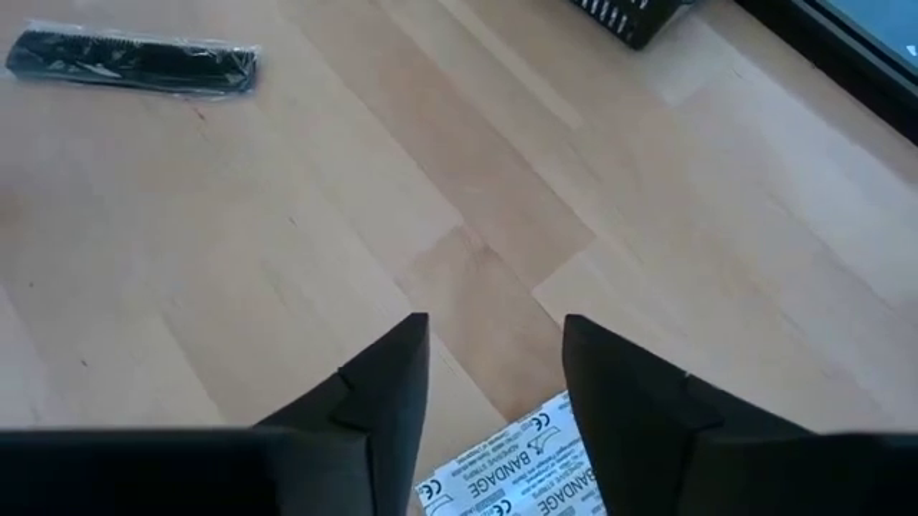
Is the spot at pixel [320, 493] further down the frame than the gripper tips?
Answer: Yes.
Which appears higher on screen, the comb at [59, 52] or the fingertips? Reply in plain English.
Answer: The comb at [59, 52] is higher in the frame.
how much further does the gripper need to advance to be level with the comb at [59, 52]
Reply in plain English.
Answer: Measured along the approach axis, the fingertips are short of the comb at [59, 52] by 7.0 inches.
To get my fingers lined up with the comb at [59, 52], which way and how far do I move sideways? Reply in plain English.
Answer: Lining my fingers up with the comb at [59, 52] takes a sideways move of 8.9 inches to the left.
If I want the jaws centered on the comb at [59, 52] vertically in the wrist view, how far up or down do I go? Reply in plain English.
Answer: Relative to where the jaws point in the wrist view, the comb at [59, 52] is 2.8 inches up.
